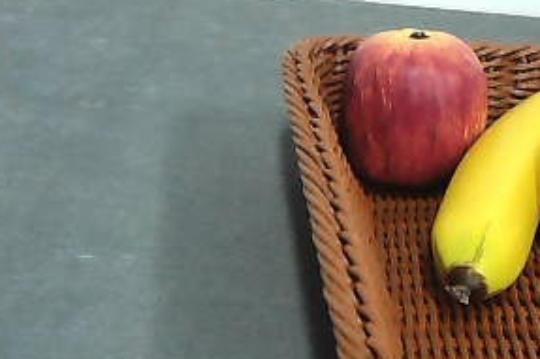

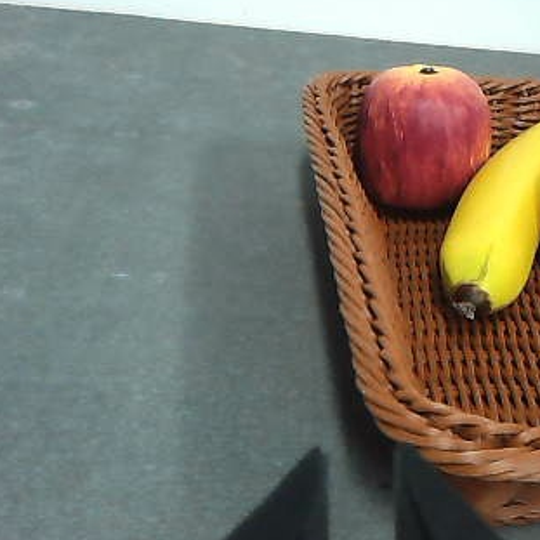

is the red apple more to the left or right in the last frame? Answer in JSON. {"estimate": "right"}
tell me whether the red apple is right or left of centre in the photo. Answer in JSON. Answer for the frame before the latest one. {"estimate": "right"}
